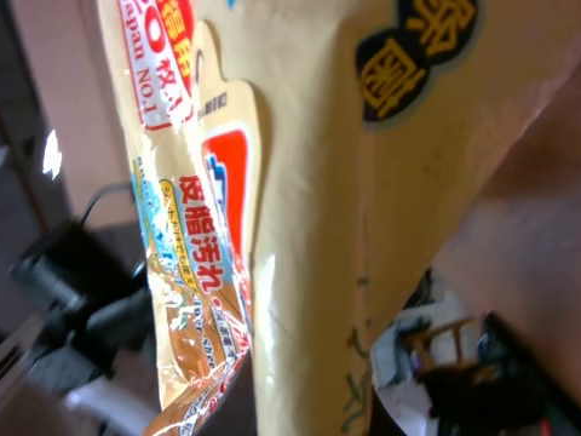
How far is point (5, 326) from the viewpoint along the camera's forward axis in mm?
3526

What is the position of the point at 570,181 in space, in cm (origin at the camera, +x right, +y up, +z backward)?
(27.8, 3.7, -37.9)

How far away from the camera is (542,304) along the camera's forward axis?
463 millimetres

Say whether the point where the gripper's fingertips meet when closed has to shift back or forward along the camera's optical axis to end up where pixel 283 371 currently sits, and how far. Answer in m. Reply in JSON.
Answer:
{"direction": "back", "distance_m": 0.034}

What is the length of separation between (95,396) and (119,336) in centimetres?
8.9

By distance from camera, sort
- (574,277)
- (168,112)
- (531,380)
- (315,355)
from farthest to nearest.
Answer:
(531,380)
(574,277)
(168,112)
(315,355)

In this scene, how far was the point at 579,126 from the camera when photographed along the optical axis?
0.355 meters

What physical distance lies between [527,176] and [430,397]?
292mm

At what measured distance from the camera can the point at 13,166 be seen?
354.6 cm

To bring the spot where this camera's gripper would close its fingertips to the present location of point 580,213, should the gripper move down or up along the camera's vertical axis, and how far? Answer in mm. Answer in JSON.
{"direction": "up", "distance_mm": 39}

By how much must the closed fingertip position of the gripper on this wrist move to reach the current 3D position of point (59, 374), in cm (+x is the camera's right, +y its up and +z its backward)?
(-21.8, -11.2, -27.5)

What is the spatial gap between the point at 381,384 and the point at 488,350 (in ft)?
0.607

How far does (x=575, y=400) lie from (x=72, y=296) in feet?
1.760

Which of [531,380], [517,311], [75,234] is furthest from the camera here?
[517,311]

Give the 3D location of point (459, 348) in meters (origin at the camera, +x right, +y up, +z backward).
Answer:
(0.241, -0.186, -0.552)

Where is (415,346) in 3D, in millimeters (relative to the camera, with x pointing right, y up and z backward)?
(177, -181, -547)

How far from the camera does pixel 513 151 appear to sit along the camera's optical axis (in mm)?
469

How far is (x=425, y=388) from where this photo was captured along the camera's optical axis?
48.7cm

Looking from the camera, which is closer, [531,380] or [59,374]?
[59,374]

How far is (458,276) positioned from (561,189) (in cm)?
35.0

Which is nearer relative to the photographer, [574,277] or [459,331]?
[574,277]

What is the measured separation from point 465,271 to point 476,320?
8.4cm

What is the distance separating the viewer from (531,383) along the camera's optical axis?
48.1 centimetres

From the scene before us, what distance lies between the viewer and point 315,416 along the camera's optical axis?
0.061 metres

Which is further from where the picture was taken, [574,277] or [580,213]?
[574,277]

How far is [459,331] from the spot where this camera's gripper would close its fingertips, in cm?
57.2

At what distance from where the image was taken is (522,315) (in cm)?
51.4
